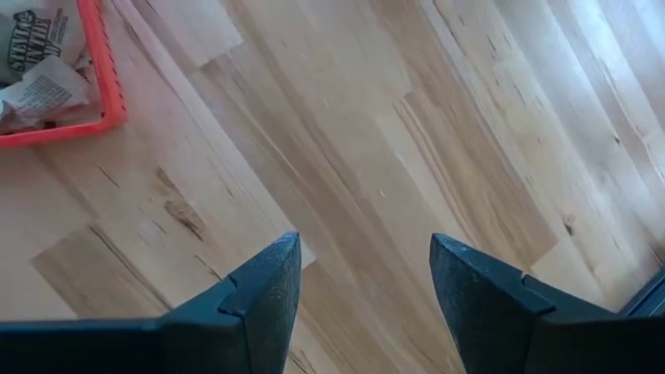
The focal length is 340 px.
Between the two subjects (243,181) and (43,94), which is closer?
(43,94)

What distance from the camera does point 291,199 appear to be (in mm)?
226

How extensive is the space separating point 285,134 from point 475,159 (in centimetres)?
14.4

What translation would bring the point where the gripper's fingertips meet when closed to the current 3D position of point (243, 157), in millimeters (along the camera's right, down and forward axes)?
(-70, -39, 109)

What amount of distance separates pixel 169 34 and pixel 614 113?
1.162 ft

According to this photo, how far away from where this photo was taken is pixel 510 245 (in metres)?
0.27

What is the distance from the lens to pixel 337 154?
23.3 centimetres

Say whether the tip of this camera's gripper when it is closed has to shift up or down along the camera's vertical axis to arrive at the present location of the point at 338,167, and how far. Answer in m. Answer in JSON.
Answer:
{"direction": "up", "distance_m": 0.033}

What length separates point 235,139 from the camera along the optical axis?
0.22 metres

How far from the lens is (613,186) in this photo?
291mm

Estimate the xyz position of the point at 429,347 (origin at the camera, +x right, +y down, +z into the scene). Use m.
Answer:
(0.069, 0.118, 0.251)

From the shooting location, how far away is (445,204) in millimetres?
253

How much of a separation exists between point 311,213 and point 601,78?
272mm

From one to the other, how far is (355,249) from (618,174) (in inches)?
9.64

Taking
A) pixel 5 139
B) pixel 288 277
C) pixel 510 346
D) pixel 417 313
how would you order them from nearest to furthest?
pixel 510 346 < pixel 288 277 < pixel 5 139 < pixel 417 313

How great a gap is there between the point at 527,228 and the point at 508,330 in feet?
0.78

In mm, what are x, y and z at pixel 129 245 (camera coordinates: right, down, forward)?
(-125, 34, 202)

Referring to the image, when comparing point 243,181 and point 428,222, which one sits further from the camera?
point 428,222

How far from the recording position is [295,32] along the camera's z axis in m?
0.23

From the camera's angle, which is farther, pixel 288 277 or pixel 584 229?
pixel 584 229

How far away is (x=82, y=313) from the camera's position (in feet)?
0.65

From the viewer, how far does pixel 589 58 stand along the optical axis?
283 millimetres

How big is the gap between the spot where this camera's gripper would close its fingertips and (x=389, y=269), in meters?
0.14

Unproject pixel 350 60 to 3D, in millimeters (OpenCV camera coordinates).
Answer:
(10, -89, 235)

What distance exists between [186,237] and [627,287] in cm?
36.3

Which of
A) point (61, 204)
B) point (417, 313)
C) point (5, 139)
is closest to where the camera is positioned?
point (5, 139)

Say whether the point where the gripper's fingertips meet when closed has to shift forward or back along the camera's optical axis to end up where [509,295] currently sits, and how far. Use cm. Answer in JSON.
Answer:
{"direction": "back", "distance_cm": 4.3}
